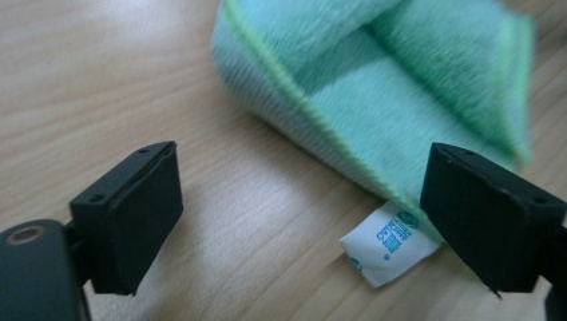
Prompt: How far from the camera would you say pixel x=322, y=131 is? In millimetres, please.
Response: 93 mm.

Prompt: How far does the cloth at x=375, y=87 lie from the point of view of this shot? In millimetres, please.
Response: 127 mm.

Prompt: camera to pixel x=161, y=126 distance pls
In millimetres, please.
Response: 121 mm.

